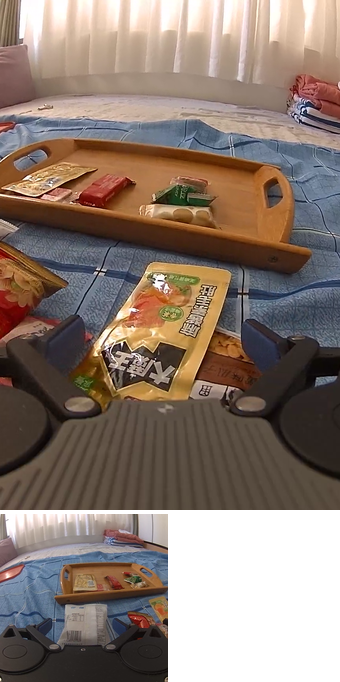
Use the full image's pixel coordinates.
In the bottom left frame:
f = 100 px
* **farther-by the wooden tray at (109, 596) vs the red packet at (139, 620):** 9 centimetres
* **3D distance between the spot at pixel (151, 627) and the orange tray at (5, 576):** 73 centimetres
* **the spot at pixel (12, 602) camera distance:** 24 centimetres
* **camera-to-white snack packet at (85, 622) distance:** 16 centimetres
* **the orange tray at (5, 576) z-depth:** 47 centimetres
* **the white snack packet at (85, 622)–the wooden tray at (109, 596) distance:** 11 centimetres
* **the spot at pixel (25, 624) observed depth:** 17 centimetres
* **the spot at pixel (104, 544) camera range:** 126 centimetres
